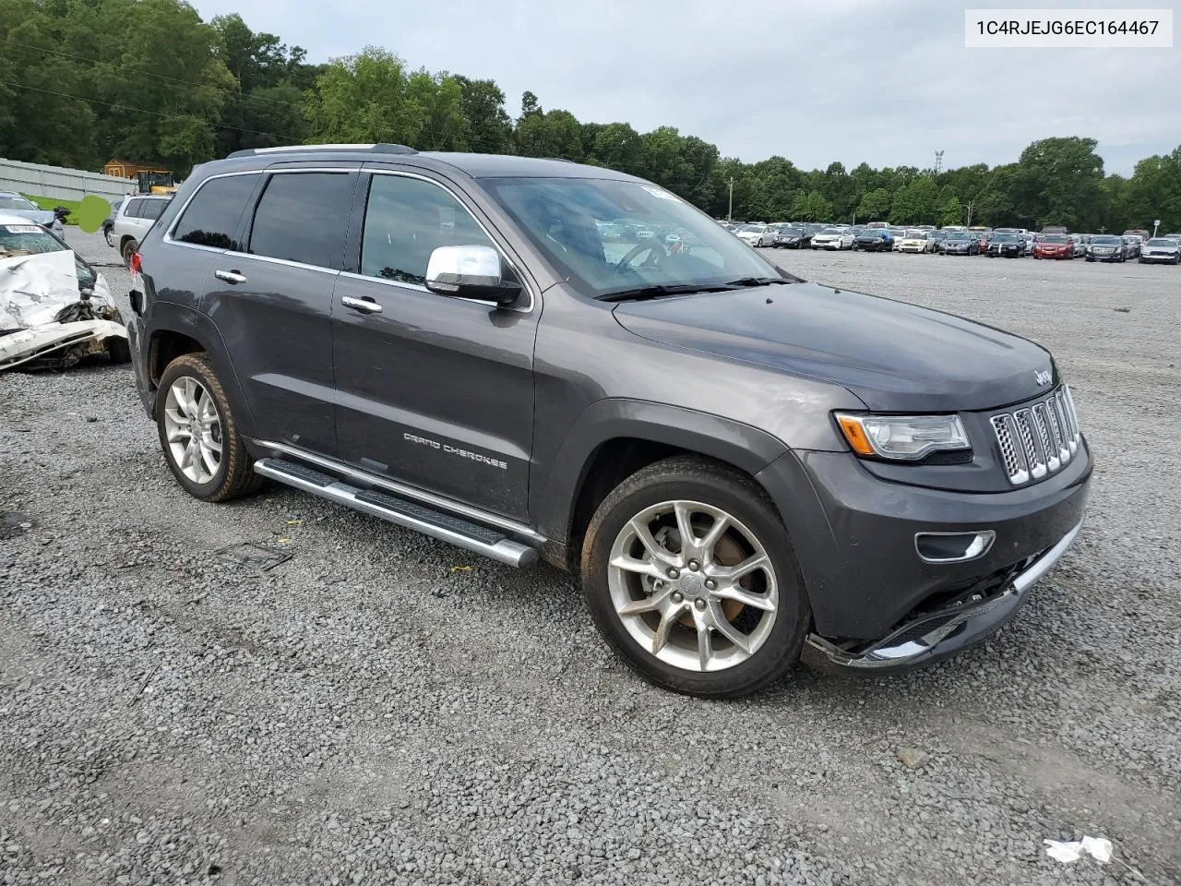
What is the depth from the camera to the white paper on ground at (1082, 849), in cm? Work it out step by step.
Edge pixels: (1044, 849), (1113, 849)
Real span parallel to the image plane ≈ 19.1 cm
Apparent span = 1113 - 1044 = 69 px
Focal length ≈ 870 px
Depth = focal length × real span / apparent span = 870 × 19.1 / 69 = 240.8 cm
